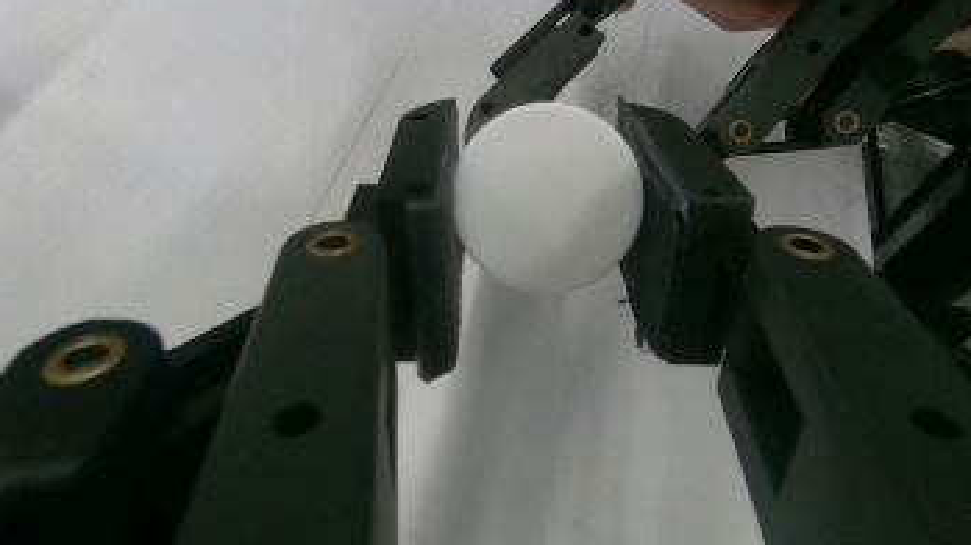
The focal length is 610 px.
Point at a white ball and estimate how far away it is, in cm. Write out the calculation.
Location: (546, 176)
Opposite edges: (548, 104), (548, 290)
Size in pixels = 290 - 104 = 186 px
Real size ≈ 2.8 cm
Depth = focal length * real size / size in pixels = 610 * 2.8 / 186 = 9.2 cm
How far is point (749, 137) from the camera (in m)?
0.132
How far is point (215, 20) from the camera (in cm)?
22.3
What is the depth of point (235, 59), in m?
0.215
